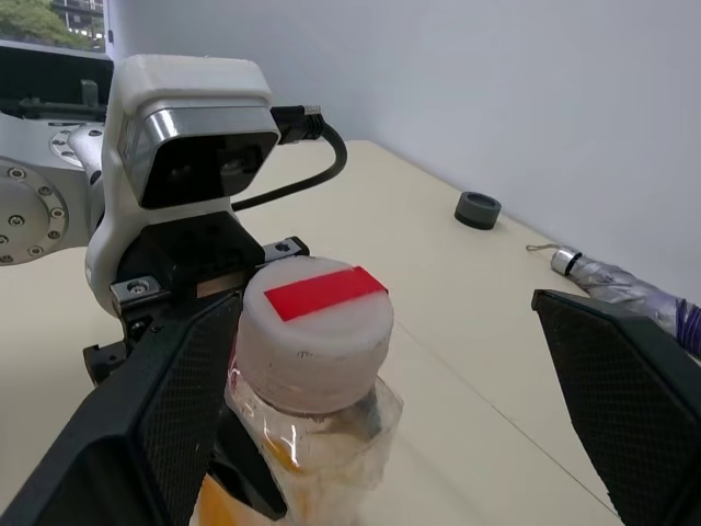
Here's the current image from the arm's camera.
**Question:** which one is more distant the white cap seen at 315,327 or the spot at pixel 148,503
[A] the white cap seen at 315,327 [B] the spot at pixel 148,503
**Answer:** [A] the white cap seen at 315,327

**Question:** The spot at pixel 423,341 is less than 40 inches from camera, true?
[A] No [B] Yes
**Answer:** [B] Yes

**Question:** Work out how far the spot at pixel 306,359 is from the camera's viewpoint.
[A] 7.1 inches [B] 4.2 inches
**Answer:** [B] 4.2 inches

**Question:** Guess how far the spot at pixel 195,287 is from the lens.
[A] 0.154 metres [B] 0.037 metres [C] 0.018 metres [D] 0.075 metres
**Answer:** [A] 0.154 metres

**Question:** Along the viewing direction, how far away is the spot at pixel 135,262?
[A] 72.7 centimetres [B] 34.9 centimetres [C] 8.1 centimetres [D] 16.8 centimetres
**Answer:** [D] 16.8 centimetres

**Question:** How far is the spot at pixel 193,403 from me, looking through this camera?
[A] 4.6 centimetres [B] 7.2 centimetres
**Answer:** [B] 7.2 centimetres

